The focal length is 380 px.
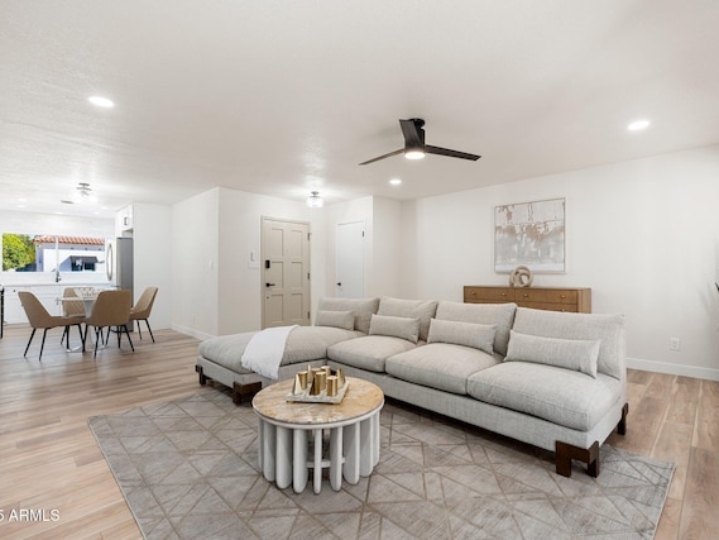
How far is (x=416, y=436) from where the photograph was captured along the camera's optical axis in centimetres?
257

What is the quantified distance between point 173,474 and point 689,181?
5257 mm

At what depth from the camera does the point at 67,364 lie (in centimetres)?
464

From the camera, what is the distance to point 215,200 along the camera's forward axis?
19.2 feet

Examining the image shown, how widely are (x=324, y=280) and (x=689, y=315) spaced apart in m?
5.31

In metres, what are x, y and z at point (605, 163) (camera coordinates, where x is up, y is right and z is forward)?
(1.27, 2.95, 4.41)

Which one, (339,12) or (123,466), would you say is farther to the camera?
(123,466)

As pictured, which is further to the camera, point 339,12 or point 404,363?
point 404,363

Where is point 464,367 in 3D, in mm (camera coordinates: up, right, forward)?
(-695, 753, 2679)

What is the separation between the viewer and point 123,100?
112 inches

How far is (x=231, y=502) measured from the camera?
1878 millimetres

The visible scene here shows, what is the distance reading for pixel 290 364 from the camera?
133 inches

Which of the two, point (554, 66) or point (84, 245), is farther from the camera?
point (84, 245)

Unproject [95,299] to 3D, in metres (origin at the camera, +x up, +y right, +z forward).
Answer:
(-0.40, -3.59, 5.30)

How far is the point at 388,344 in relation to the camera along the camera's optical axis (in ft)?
11.3

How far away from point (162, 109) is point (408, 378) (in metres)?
2.84

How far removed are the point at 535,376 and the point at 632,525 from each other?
86 centimetres

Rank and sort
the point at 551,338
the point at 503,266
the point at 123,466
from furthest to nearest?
the point at 503,266, the point at 551,338, the point at 123,466

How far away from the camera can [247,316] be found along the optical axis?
19.9 ft

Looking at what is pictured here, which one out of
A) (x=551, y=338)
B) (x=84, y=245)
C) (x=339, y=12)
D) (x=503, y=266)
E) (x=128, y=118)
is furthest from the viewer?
(x=84, y=245)

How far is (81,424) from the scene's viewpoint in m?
2.88

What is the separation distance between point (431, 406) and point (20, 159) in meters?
5.17

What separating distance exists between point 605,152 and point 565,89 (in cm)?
185
